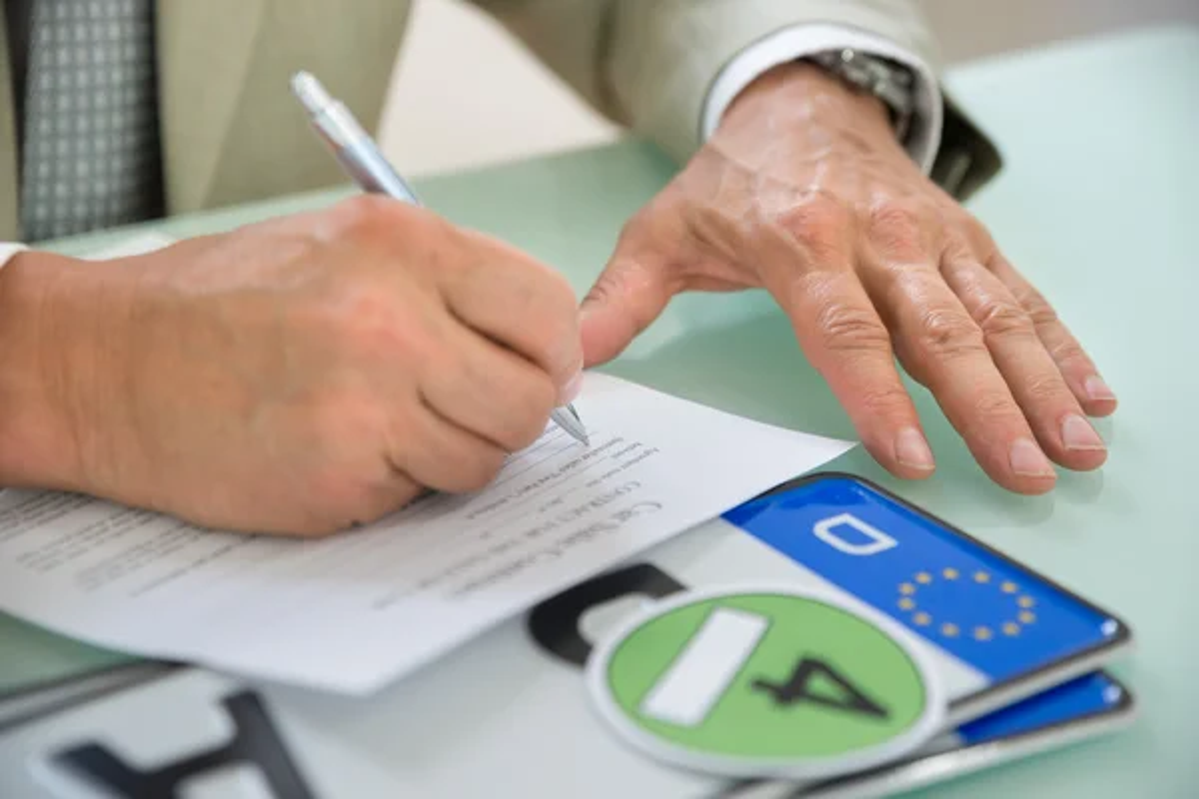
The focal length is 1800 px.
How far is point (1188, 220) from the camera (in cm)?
63.3
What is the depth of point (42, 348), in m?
0.451
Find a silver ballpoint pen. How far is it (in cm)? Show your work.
Location: (376, 176)
Opposite edges: (296, 76), (584, 440)
Apparent span = √((584 − 296)² + (440 − 76)²) = 464 px
True span ≈ 12.5 cm
Depth = focal length × true span ÷ apparent span = 1800 × 12.5 ÷ 464 = 48.5 cm
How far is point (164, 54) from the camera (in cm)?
66.5
